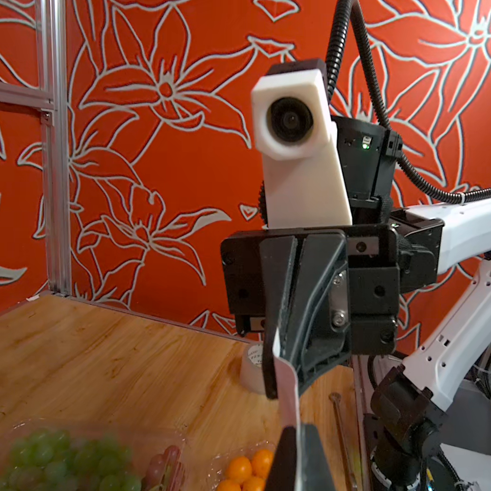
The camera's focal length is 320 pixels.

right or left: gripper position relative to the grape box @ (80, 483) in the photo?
right
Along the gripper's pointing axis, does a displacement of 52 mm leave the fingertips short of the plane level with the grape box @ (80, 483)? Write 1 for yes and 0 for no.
1
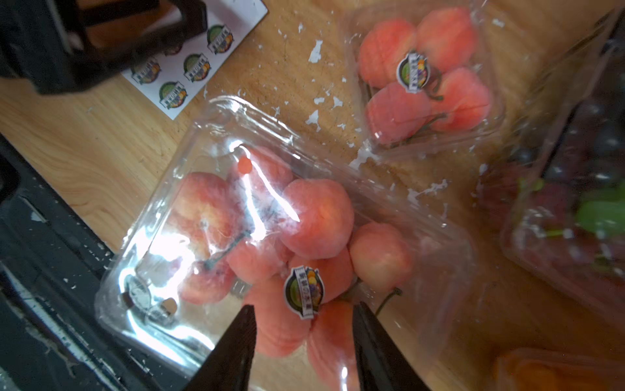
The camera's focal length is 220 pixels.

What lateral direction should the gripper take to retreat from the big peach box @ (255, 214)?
right
